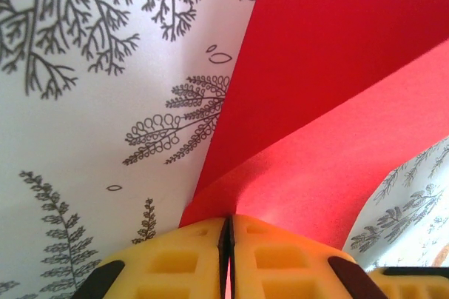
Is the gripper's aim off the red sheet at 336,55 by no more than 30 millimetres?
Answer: No.
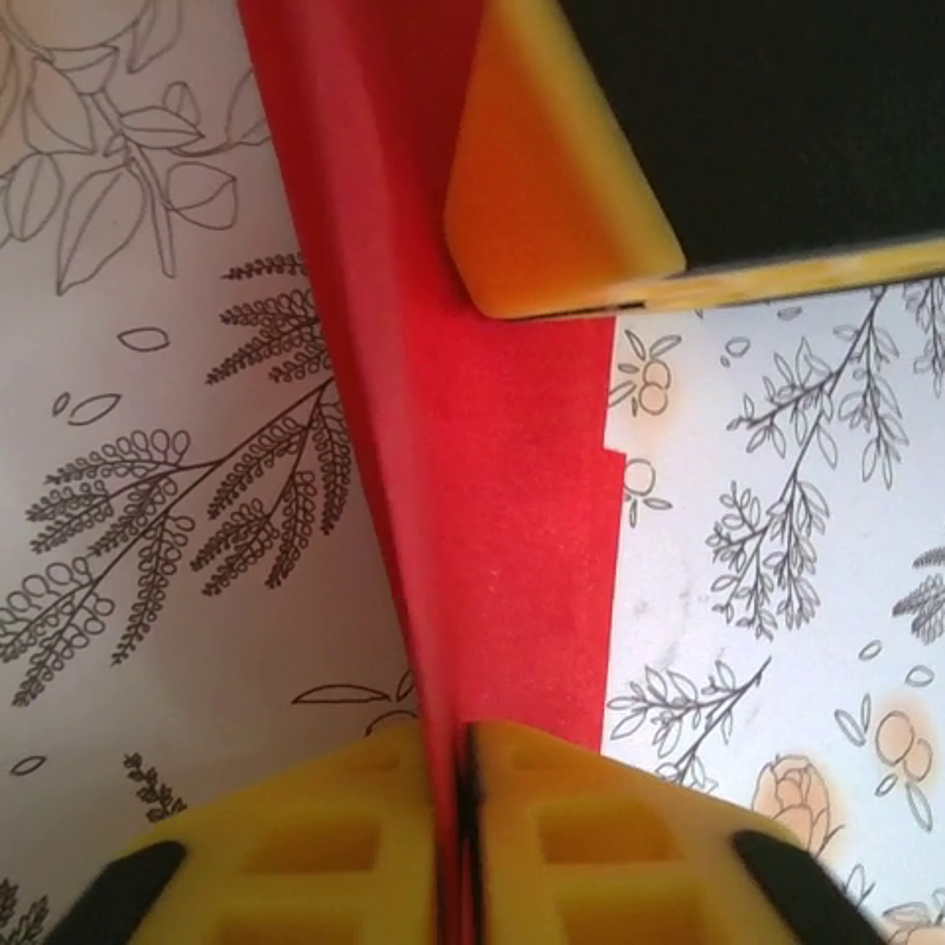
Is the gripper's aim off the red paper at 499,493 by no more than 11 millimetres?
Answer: No.
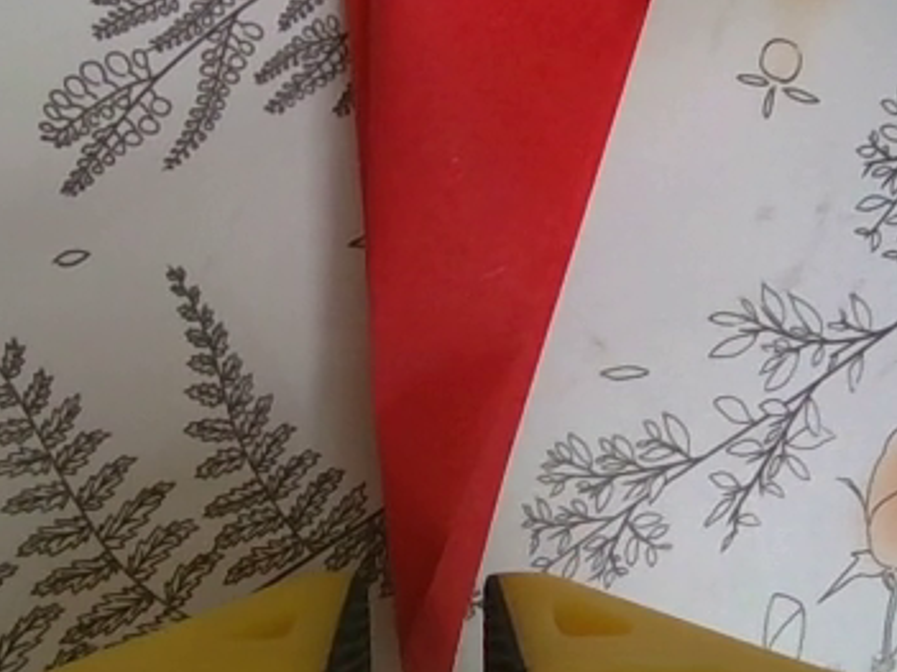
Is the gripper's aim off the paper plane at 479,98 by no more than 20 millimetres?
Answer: No.
